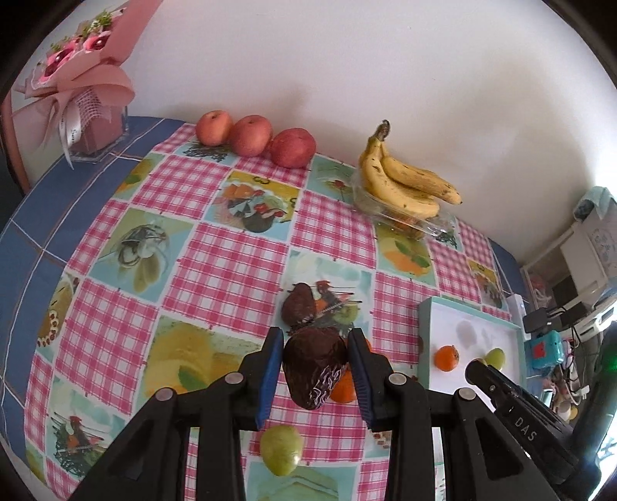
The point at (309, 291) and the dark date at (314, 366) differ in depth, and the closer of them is the dark date at (314, 366).
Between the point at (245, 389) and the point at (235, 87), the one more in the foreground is the point at (245, 389).
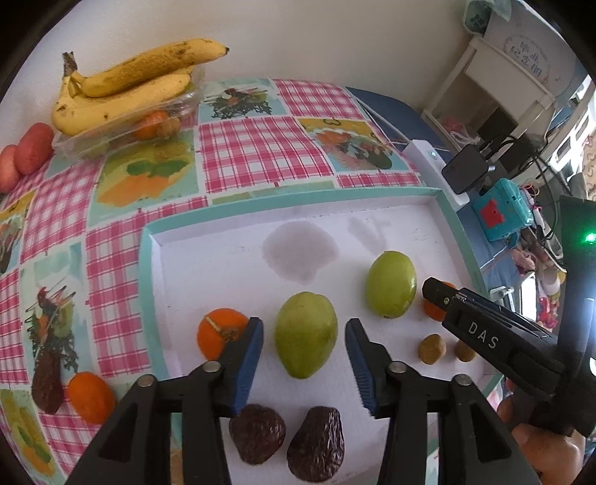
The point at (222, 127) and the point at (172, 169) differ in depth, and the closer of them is the point at (172, 169).
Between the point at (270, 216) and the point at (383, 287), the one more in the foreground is the point at (383, 287).
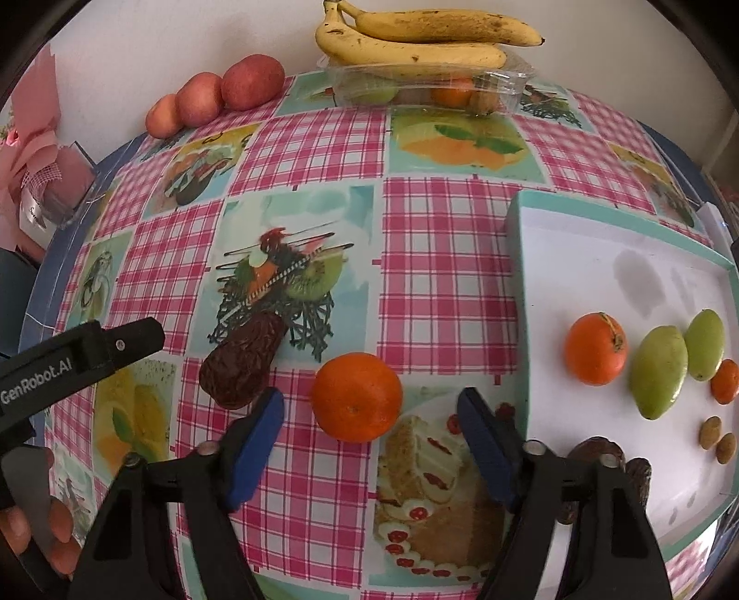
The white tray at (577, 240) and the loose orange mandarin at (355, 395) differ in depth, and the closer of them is the loose orange mandarin.
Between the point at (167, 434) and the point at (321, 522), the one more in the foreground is the point at (321, 522).
